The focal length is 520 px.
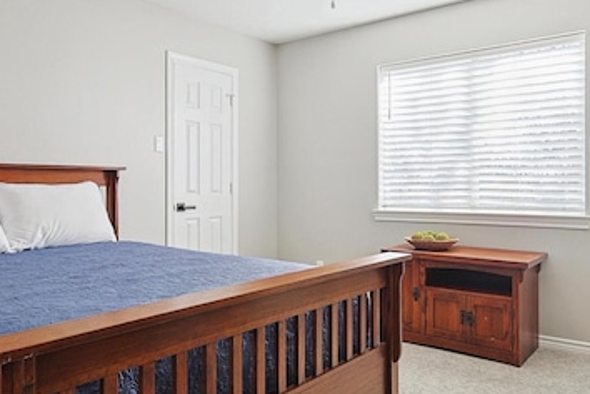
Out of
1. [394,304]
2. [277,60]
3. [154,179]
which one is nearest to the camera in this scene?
[394,304]

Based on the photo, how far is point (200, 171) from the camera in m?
4.28

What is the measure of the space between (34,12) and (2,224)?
4.54 ft

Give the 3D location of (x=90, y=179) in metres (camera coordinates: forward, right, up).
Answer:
(3.40, -1.33, 0.12)

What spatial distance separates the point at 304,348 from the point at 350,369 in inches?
11.3

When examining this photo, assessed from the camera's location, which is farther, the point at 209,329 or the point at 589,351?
the point at 589,351

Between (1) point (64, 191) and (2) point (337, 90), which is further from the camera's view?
(2) point (337, 90)

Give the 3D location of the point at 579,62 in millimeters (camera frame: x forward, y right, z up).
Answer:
(3336, 1861, 880)

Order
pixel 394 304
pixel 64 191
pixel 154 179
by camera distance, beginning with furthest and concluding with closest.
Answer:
1. pixel 154 179
2. pixel 64 191
3. pixel 394 304

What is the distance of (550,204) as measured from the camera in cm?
346

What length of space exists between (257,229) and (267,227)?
0.13 m

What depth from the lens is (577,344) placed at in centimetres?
335

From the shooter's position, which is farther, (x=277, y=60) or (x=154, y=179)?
(x=277, y=60)

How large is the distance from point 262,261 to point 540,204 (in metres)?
2.23

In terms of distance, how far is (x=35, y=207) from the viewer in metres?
2.82

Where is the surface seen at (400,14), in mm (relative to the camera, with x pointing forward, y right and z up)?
(4091, 849, 1463)

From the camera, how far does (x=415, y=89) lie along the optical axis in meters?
4.12

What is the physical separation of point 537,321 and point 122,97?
3.27 metres

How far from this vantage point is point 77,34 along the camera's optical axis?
3443 millimetres

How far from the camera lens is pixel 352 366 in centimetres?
185

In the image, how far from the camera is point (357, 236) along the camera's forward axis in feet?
14.7

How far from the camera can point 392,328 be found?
6.74ft

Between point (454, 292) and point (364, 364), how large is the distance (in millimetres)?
1644
